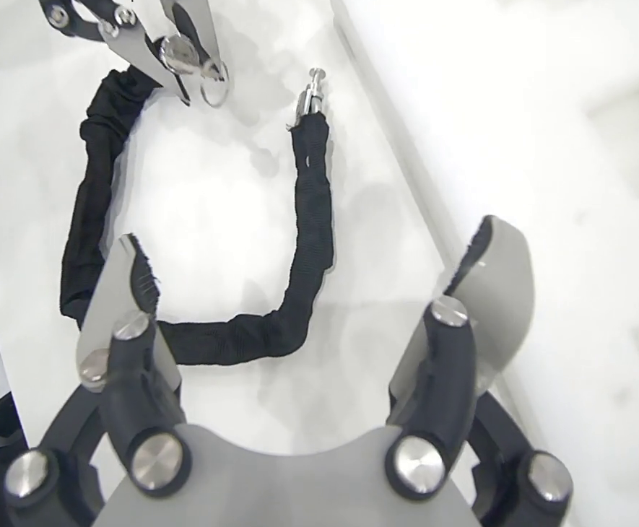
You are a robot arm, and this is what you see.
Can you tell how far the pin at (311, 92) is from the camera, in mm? about 212 mm
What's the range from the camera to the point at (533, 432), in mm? about 150 mm
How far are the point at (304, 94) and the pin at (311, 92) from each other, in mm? about 5 mm
